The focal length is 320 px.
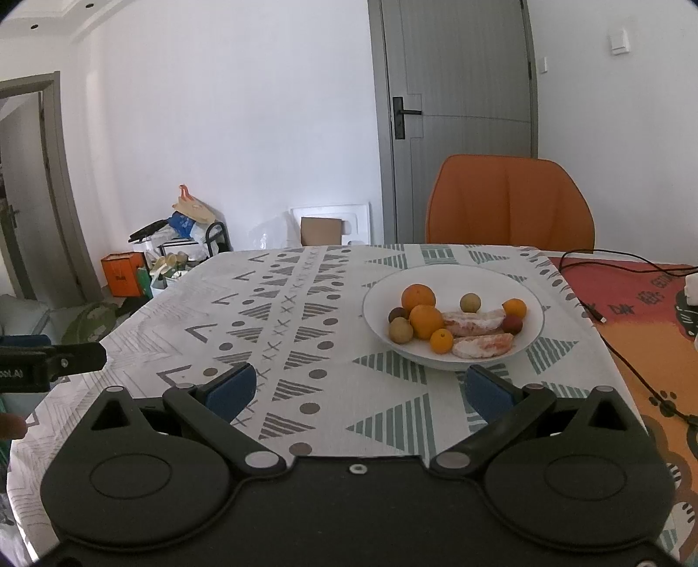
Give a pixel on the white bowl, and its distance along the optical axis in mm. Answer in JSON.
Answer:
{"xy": [530, 301], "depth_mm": 348}

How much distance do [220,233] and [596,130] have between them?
2.074m

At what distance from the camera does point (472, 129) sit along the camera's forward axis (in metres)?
1.512

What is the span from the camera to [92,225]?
78.21 inches

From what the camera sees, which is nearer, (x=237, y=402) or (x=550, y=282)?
(x=237, y=402)

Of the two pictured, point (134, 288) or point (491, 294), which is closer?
point (491, 294)

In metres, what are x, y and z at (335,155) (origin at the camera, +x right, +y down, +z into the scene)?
(-0.132, -0.731, 1.683)

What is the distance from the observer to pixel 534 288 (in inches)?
17.19

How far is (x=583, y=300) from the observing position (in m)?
0.411

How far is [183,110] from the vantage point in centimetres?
161.8

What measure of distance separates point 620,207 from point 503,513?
1236 millimetres

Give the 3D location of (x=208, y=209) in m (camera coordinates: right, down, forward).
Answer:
(-0.979, -0.516, 1.920)

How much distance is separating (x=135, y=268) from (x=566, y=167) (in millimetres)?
2778

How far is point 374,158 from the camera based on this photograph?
5.467 ft

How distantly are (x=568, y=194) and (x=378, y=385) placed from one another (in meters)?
0.769

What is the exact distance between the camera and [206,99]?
5.184 feet

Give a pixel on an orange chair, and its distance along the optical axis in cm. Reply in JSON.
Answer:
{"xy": [511, 200], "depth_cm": 79.9}

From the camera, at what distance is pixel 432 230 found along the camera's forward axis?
0.766m

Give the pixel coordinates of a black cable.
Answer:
[632,368]

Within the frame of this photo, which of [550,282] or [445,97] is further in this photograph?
[445,97]
